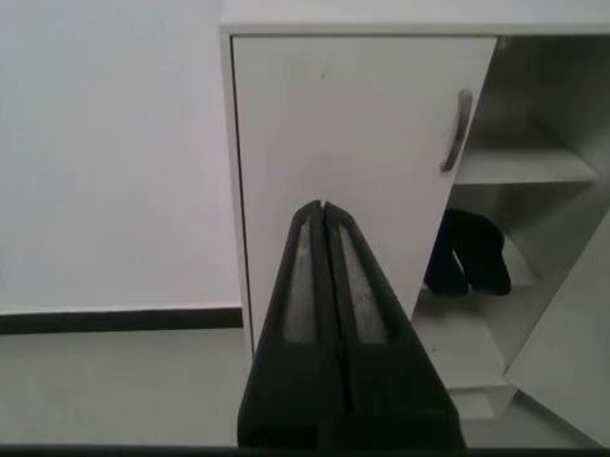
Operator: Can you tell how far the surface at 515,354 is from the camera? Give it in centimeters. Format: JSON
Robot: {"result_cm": 79.8}
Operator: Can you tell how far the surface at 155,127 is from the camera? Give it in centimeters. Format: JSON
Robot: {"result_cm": 70.1}
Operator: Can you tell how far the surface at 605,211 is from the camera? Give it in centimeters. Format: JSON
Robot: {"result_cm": 58.3}
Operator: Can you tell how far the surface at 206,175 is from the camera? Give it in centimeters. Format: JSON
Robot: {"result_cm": 77.0}
